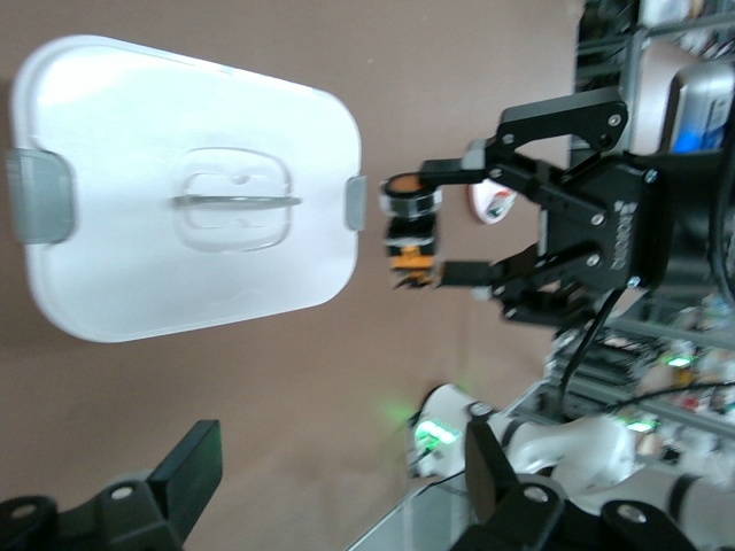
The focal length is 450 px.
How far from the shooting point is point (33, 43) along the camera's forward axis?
417mm

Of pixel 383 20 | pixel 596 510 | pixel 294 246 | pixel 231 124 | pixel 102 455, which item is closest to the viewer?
pixel 231 124

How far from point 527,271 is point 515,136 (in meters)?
0.089

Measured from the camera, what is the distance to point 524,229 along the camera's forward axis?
47.85 inches

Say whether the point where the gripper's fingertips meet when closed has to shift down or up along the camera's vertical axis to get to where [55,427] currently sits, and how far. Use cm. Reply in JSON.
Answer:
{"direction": "down", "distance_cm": 9.8}

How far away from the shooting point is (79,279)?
340mm

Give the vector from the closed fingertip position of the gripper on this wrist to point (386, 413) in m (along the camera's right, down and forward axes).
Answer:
(0.041, 0.210, 0.743)

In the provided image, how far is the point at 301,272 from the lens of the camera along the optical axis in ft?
1.636

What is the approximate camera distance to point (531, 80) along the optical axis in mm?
1111

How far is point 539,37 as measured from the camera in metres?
1.104

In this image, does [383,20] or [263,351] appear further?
[383,20]

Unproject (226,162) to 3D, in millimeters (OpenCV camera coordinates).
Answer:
(-134, -110, 412)

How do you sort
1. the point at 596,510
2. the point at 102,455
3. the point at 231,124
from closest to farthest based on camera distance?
the point at 231,124 → the point at 102,455 → the point at 596,510

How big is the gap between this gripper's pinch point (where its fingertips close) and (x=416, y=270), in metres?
0.165

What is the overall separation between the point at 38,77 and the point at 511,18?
997mm

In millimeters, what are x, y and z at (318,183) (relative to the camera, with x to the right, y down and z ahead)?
(-58, -108, 493)

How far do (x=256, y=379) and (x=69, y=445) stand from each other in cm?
24.0

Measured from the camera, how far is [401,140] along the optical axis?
80.1 centimetres

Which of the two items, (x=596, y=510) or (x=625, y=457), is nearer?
(x=596, y=510)

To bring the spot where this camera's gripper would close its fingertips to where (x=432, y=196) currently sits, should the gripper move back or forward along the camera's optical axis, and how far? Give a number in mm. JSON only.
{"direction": "forward", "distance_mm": 116}

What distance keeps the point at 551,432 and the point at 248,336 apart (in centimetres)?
60.4

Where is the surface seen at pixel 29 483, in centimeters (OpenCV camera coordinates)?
(-36.5, 21.7, 47.2)

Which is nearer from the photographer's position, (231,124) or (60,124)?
(60,124)

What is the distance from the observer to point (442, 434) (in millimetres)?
975

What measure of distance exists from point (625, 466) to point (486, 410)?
0.911 ft

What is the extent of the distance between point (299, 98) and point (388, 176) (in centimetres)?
35.2

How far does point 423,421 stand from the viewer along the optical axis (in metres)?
0.989
